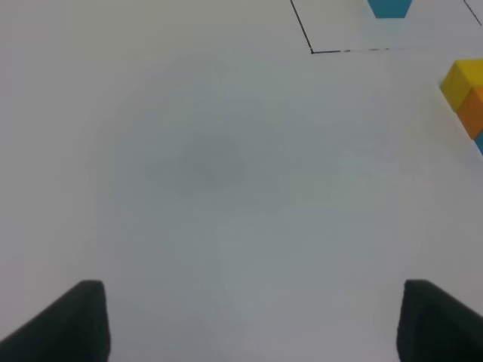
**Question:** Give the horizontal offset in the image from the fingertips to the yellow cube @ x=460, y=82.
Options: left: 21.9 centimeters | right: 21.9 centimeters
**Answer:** right: 21.9 centimeters

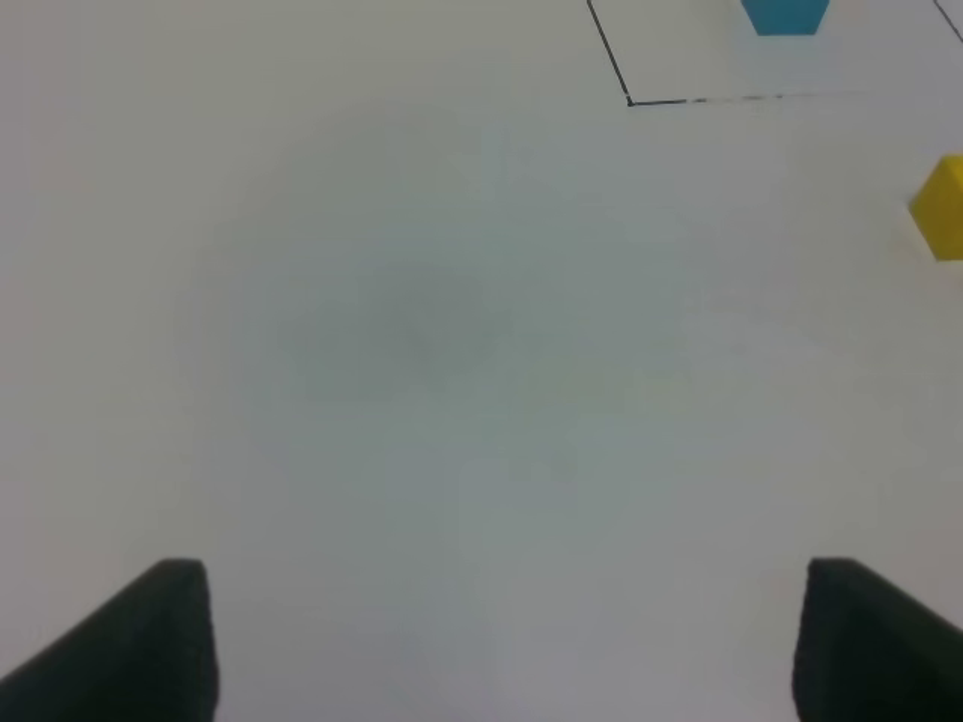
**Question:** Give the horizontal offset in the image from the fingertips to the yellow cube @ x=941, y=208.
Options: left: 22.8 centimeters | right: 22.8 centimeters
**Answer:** right: 22.8 centimeters

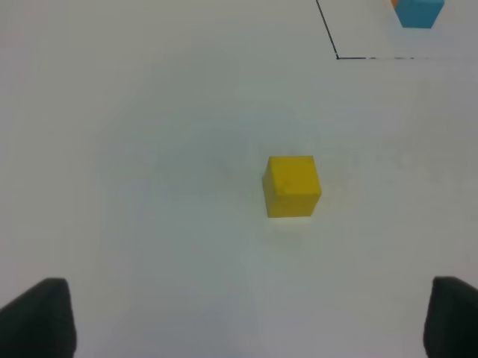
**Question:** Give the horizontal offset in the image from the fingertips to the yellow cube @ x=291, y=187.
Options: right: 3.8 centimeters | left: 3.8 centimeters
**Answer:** right: 3.8 centimeters

